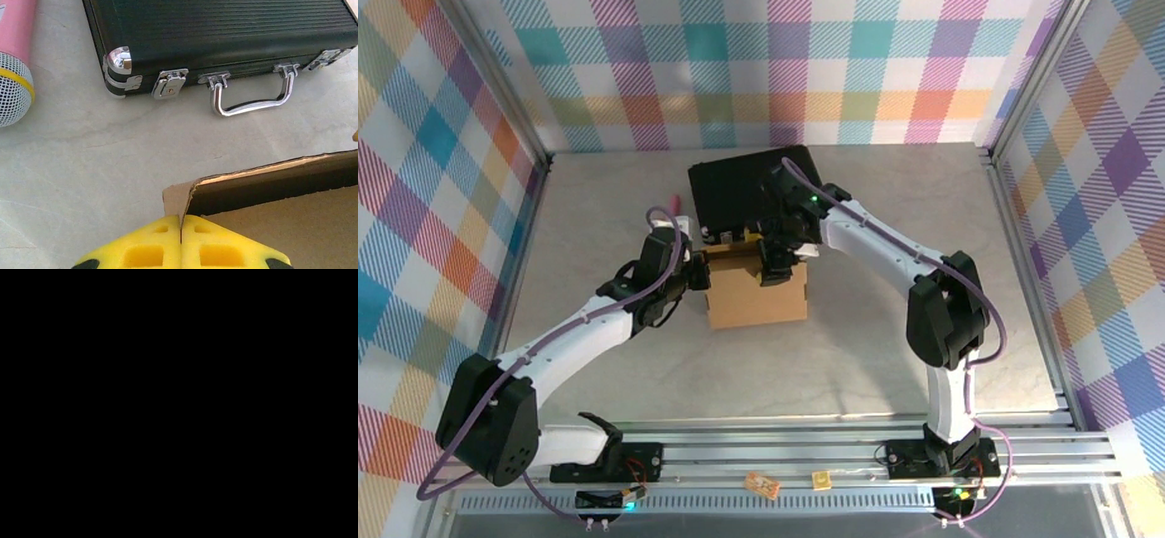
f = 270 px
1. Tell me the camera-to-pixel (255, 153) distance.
Roughly 27.7 cm
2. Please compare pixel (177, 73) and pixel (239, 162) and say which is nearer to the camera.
Pixel (177, 73)
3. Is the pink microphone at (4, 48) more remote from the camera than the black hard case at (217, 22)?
No
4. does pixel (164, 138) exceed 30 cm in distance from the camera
No
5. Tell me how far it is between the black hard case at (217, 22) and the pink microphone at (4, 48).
Roughly 17.5 cm
